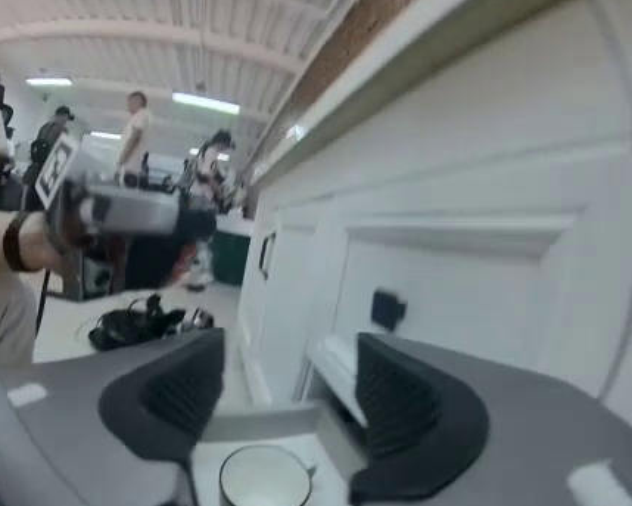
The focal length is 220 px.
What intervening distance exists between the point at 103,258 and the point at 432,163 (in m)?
0.31

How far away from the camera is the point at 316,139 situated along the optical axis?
354mm

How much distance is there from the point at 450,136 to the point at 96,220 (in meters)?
0.29

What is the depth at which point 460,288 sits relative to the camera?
142 millimetres

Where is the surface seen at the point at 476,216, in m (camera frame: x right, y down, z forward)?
(0.105, -0.022, 0.130)

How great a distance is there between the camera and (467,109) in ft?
0.43

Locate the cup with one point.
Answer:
[264,491]

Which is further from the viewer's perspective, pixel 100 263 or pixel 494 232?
pixel 100 263

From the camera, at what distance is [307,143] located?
378mm

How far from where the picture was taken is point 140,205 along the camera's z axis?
137 millimetres

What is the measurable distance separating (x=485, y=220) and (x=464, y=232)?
0.02 m

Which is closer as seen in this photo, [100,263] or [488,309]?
[488,309]

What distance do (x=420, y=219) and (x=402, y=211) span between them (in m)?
0.02

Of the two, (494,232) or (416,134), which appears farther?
(416,134)

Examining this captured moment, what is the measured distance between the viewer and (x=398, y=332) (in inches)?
7.36

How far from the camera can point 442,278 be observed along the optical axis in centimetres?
15.5

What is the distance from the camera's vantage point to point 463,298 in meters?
0.14

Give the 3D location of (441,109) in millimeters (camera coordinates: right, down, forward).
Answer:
(109, -117, 155)
